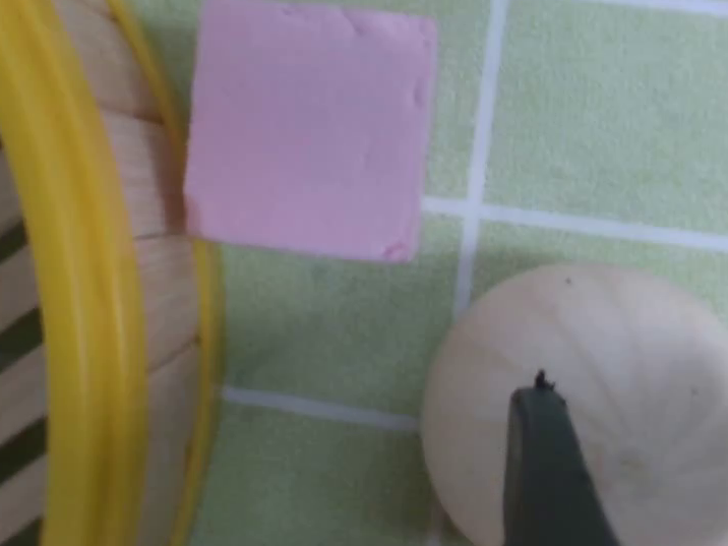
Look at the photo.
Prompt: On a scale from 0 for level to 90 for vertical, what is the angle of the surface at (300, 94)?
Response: 7 degrees

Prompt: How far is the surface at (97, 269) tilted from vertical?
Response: 43 degrees

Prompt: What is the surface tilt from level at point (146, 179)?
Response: 89 degrees

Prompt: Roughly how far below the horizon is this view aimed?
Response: 85 degrees

